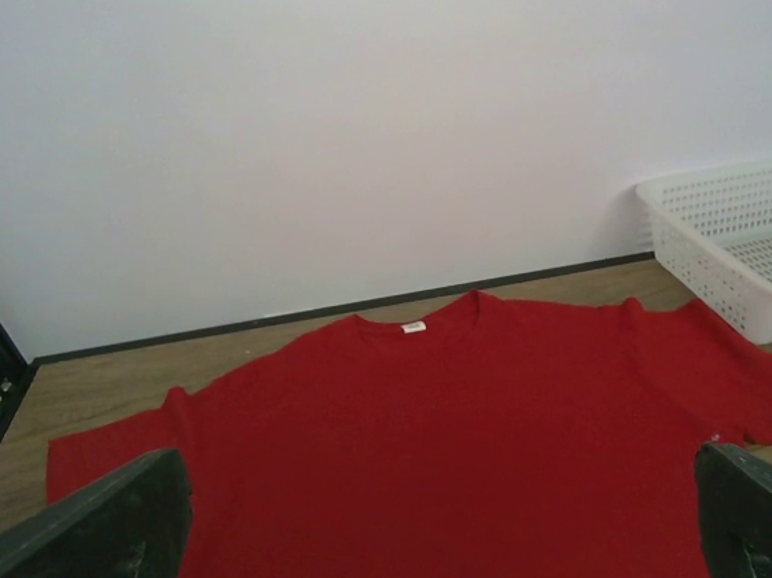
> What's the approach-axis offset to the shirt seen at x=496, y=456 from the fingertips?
30.5 cm.
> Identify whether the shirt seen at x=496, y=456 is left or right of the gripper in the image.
Right.
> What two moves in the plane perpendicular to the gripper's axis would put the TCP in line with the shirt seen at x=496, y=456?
Right by 5.3 cm / down by 27.6 cm.
